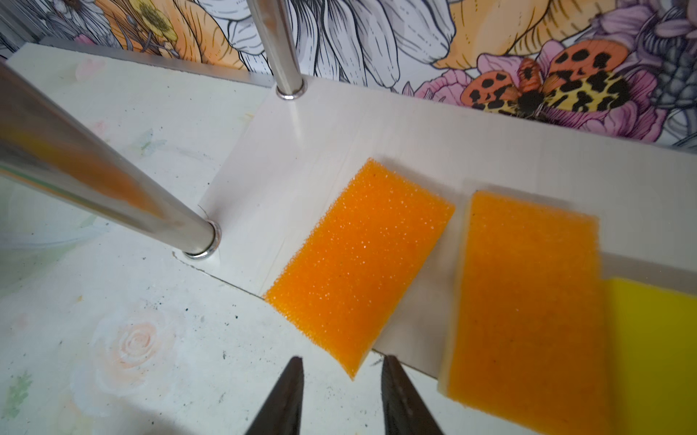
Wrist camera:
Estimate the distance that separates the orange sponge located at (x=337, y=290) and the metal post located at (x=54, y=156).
My estimate is 13.4 cm.
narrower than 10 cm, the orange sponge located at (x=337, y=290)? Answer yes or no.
yes
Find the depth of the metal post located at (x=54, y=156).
Maybe 9.4 cm.
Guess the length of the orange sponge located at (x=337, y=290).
Probably 11.2 cm.
